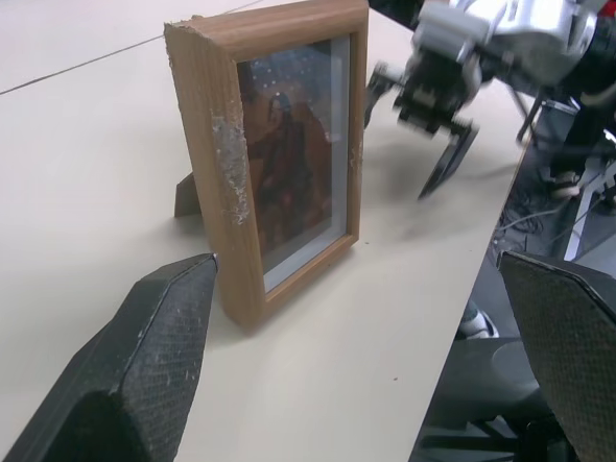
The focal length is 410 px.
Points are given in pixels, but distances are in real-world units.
The distance from pixel x=250, y=28 to pixel x=13, y=100 is 24.7 cm.
The distance from the camera to pixel x=517, y=33 is 29.7 cm.
The vector from pixel x=279, y=309 to pixel x=221, y=58 has a length of 15.8 cm.
The depth gap between pixel x=250, y=28 and the farther pixel x=279, y=309 is 9.6 cm.
The estimated depth of pixel x=147, y=313 from the camera is 6.7 cm.
The distance between the lens and pixel x=221, y=58 is 16.2 cm.
Pixel x=314, y=274 has a depth from the camera of 27.9 cm.
